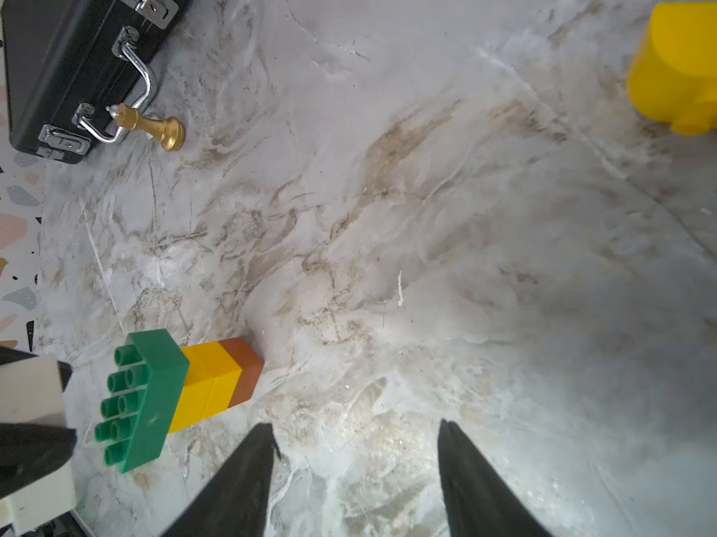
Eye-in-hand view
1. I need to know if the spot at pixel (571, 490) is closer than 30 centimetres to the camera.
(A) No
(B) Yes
(B) Yes
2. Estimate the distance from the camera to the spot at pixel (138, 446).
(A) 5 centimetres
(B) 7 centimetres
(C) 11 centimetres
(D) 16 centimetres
(D) 16 centimetres
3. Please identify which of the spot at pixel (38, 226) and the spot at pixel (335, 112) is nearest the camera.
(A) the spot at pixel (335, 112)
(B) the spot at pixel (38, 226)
(A) the spot at pixel (335, 112)
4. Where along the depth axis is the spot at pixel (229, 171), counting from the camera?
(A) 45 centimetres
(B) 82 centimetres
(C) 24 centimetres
(C) 24 centimetres
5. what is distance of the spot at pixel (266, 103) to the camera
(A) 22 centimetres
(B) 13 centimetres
(A) 22 centimetres
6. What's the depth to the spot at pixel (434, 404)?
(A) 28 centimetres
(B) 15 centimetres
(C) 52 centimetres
(B) 15 centimetres
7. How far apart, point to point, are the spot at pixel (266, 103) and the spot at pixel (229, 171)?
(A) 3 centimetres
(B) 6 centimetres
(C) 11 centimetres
(B) 6 centimetres
